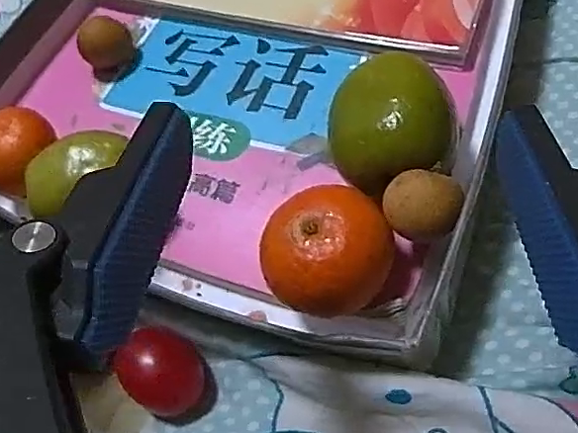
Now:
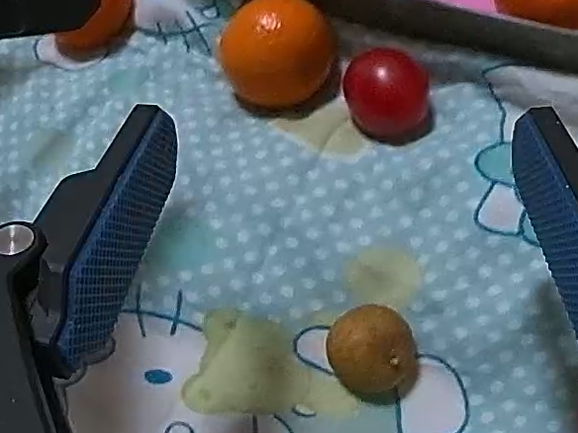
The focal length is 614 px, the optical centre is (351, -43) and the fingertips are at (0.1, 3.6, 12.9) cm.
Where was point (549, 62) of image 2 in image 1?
[319, 350]
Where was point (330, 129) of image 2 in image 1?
[113, 407]
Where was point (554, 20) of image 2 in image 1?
[322, 303]
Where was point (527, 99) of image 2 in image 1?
[297, 387]
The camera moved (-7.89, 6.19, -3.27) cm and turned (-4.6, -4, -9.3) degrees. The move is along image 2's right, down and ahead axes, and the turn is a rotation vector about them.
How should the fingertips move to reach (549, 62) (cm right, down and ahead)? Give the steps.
Same point in image 1: (319, 350)
Lens distortion: too large to triangulate
Estimated depth ≈ 18.5 cm
Right of the camera ≈ 6.3 cm
Down from the camera ≈ 3.3 cm
From the fingertips = (right, down, depth) − fingertips = (6.3, 3.3, 18.5) − (0.1, 3.6, 12.9) = (6.2, -0.3, 5.6) cm
Between the fingers? no
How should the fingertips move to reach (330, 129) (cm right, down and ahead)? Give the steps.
Same point in image 1: (113, 407)
Lens distortion: too large to triangulate
Estimated depth ≈ 19.6 cm
Right of the camera ≈ -0.7 cm
Down from the camera ≈ 5.7 cm
From the fingertips = (right, down, depth) − fingertips = (-0.7, 5.7, 19.6) − (0.1, 3.6, 12.9) = (-0.8, 2.1, 6.7) cm
Between the fingers? no
